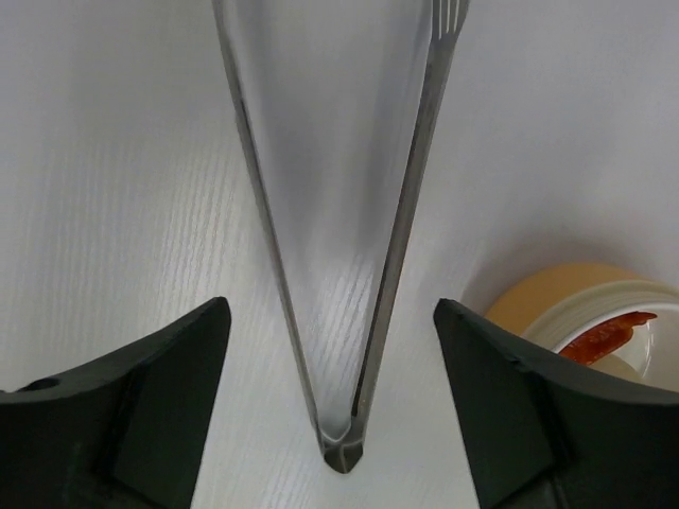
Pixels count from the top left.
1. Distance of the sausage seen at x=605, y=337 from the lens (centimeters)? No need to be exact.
18 cm.
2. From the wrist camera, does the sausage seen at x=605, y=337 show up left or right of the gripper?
Right.
